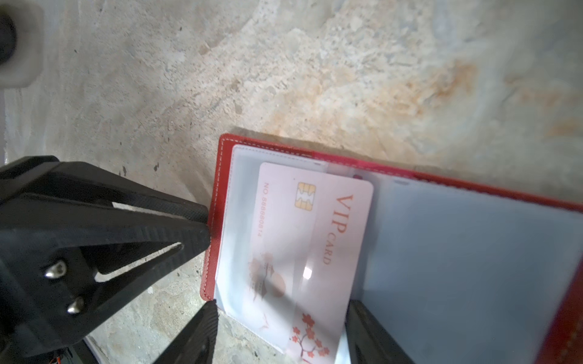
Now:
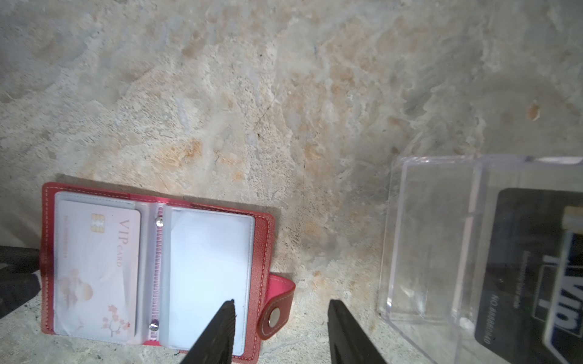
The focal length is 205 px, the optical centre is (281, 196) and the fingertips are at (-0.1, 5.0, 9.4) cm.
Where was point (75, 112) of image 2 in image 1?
[269, 51]
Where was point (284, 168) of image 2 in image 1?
out of view
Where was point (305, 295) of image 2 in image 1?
out of view
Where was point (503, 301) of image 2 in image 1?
out of view
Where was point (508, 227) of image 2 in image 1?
out of view
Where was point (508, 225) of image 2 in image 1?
out of view
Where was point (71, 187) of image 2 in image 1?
[246, 140]
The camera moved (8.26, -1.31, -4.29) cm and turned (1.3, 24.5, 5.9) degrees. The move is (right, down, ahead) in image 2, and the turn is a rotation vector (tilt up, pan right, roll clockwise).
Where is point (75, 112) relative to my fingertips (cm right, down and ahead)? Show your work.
Same point in image 1: (269, 51)
Lens distortion: small
Corrected for the turn = (269, 51) rotated by (-1.3, -24.5, -5.9) degrees = (156, 45)
Shift in x = 156 - 75 = 81 px
Pixels from centre = 156 - 281 = -125 px
Depth = (focal length * move right - pixels from centre * move ahead) / shift = (205 * 8.26 - (-125) * (-4.29)) / 81 = (1693.3 - 536.25) / 81 = 1157.05 / 81 = 14.3 cm
Right of the camera: about -14.4 cm
Down from the camera: about -5.5 cm
Offset = (right, down, depth) - fingertips = (-14.4, -5.5, 14.3) - (-0.1, 5.0, 9.4) = (-14.3, -10.5, 4.9) cm
Would closing now pinch that exact spot? no
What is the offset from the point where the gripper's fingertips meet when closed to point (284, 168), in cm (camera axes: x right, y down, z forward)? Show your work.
Same point in image 1: out of view, so can't triangulate
Estimated depth: about 13.9 cm
Right of the camera = (x - centre x) * depth / focal length = (284 - 281) * 13.9 / 205 = 0.2 cm
Down from the camera = (y - centre y) * depth / focal length = (168 - 196) * 13.9 / 205 = -1.9 cm
Offset = (right, down, depth) - fingertips = (0.2, -1.9, 13.9) - (-0.1, 5.0, 9.4) = (0.3, -6.9, 4.5) cm
Would closing now pinch that exact spot? no
